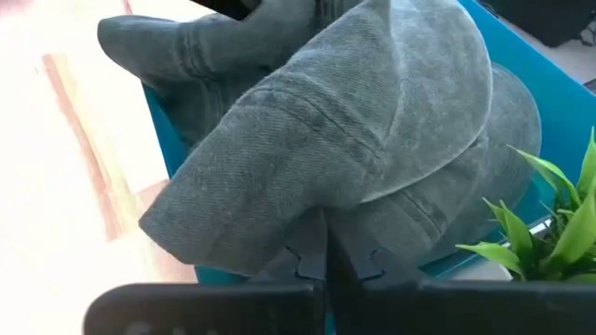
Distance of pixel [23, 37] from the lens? ~0.285 metres
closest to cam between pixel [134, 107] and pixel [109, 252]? Pixel [109, 252]
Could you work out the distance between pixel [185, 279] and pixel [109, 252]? ~0.052 metres
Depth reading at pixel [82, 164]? ~0.218 metres
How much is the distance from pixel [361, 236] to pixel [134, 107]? ~0.236 metres
